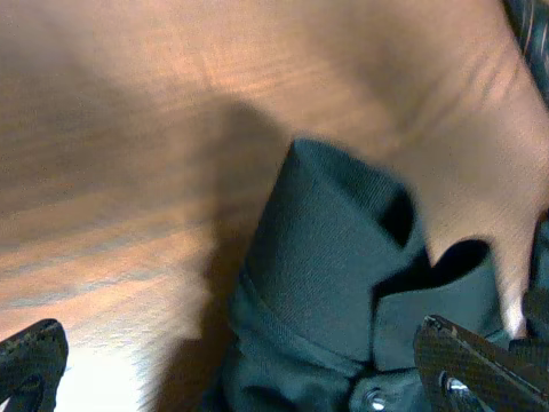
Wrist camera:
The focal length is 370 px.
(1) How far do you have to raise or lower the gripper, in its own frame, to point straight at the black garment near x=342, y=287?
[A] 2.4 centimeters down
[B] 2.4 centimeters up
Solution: A
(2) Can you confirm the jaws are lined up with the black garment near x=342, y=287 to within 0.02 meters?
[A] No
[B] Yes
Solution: A
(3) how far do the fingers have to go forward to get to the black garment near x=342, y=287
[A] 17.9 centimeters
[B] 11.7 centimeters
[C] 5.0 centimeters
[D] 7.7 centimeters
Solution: C
